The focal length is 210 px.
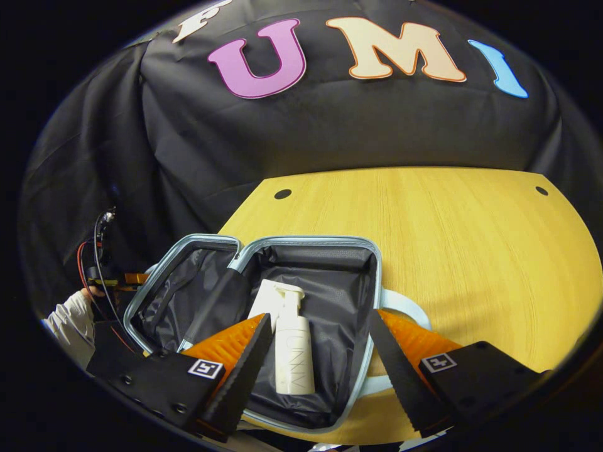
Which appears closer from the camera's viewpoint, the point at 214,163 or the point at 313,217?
the point at 313,217

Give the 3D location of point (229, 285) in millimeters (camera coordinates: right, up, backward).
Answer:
(-119, -109, -299)

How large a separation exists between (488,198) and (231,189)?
918mm

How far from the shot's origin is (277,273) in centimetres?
35.7

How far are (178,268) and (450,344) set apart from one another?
504 millimetres

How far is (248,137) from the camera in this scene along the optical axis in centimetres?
61.4

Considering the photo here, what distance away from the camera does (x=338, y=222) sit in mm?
450

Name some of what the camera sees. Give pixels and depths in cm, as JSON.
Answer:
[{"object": "suitcase", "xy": [305, 251], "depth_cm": 34.0}, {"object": "pump bottle", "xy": [292, 349], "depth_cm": 20.2}, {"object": "worktop", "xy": [450, 251], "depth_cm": 30.0}]

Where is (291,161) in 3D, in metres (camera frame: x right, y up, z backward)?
(-0.039, 0.253, -0.664)

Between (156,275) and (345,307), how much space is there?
1.378 feet

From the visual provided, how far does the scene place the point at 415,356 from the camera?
0.228 feet

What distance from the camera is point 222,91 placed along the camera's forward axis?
19.26 inches

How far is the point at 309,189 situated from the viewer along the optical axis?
0.60m

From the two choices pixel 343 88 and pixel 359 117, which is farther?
pixel 359 117

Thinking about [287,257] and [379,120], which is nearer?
[287,257]

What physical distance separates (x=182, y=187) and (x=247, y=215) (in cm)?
50.4

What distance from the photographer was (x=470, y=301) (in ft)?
0.69

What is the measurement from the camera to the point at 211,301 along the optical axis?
26.9 cm
